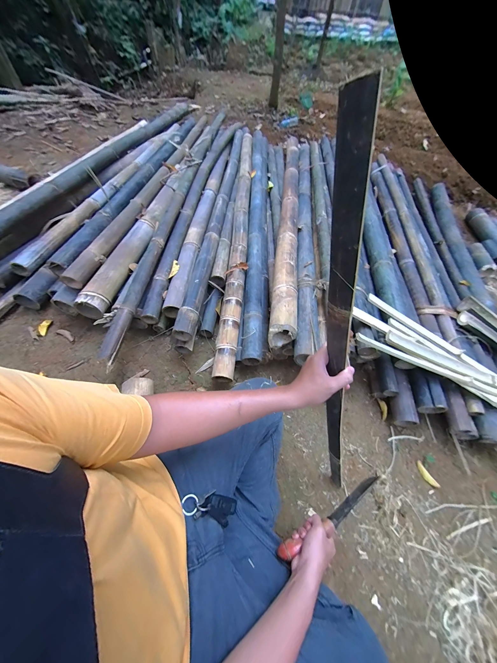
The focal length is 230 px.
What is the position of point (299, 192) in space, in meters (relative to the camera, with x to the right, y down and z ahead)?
(0.338, -0.916, 1.505)

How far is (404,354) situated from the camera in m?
0.777

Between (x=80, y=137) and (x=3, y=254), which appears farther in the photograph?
(x=80, y=137)

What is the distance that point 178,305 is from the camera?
34.21 inches

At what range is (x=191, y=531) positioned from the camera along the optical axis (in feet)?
1.360

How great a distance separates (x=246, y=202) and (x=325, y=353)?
4.013 ft

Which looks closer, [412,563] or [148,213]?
[412,563]

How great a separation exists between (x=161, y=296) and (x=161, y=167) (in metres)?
1.018

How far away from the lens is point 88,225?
3.481 ft

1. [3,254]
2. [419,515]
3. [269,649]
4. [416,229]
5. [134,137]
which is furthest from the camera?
[134,137]

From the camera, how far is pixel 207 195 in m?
1.375

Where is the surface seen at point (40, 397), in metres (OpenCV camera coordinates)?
(-0.198, 0.063, 0.218)

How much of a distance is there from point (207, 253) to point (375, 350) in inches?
30.64

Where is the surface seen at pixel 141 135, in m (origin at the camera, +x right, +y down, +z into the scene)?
(-0.849, -1.559, 1.818)

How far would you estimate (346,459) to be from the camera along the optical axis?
2.572ft

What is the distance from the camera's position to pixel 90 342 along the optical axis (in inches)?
35.60

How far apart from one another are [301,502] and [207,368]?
0.536 m

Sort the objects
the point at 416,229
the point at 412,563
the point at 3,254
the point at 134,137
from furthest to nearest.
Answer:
1. the point at 134,137
2. the point at 416,229
3. the point at 3,254
4. the point at 412,563

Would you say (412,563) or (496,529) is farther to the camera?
(496,529)

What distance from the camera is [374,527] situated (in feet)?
2.261

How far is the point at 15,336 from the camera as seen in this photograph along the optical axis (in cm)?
88.3

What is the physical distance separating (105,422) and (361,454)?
0.839m

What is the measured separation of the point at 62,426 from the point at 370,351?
0.851 metres
